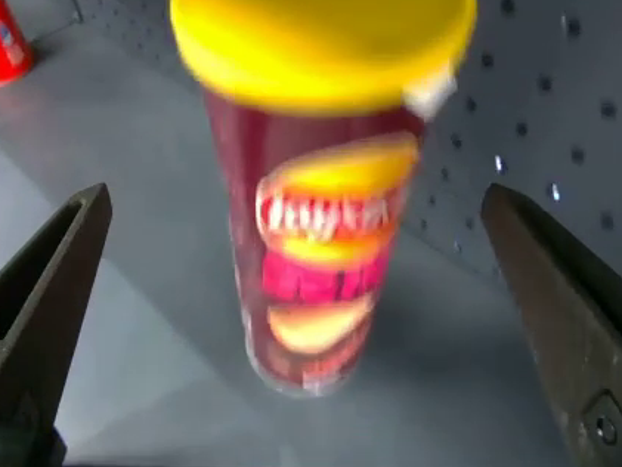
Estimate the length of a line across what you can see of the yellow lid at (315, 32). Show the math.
True size: about 6.8 cm
Endpoints: (175, 32), (470, 32)
Size in pixels = 470 - 175 = 295 px
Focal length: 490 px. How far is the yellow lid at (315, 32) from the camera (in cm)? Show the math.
Depth = focal length * true size / size in pixels = 490 * 6.8 / 295 = 11.3 cm
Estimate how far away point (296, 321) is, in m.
0.193
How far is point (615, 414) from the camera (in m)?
0.078
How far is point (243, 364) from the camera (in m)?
0.279
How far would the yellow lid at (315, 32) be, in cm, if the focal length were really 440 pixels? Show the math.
Depth = focal length * true size / size in pixels = 440 * 6.8 / 295 = 10.1 cm
